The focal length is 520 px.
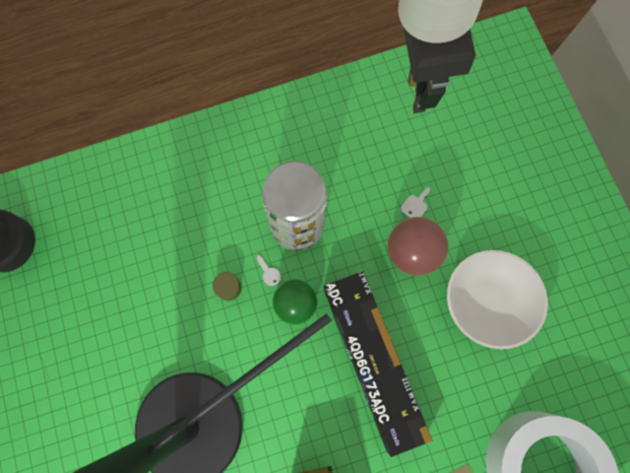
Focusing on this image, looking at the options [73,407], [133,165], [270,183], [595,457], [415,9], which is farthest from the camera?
[133,165]

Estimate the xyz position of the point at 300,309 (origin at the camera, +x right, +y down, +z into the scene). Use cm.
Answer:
(-1.6, 7.9, 55.9)

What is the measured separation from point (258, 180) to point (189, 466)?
337mm

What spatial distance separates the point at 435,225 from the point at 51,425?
48.8 centimetres

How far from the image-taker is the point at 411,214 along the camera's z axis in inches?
24.83

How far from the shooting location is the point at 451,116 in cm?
66.3

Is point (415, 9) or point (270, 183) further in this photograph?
point (270, 183)

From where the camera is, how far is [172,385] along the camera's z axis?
571mm

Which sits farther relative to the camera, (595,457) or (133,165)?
(133,165)

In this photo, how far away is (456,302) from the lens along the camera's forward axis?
59.9 centimetres

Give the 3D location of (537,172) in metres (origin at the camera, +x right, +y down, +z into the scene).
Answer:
(0.270, -0.077, 0.648)

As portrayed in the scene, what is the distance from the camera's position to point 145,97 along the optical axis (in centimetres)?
154.6

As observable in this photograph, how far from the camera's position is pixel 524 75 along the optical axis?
67.7 centimetres

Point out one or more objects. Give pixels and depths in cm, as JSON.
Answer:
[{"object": "ball", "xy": [417, 245], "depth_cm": 55.8}, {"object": "cylinder", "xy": [226, 286], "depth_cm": 58.7}, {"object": "bowl", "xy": [497, 300], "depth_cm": 60.8}]

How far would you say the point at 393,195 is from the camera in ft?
2.10

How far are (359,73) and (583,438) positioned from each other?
483 millimetres

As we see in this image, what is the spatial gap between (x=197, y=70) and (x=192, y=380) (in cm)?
122.1

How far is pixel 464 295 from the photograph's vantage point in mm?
609
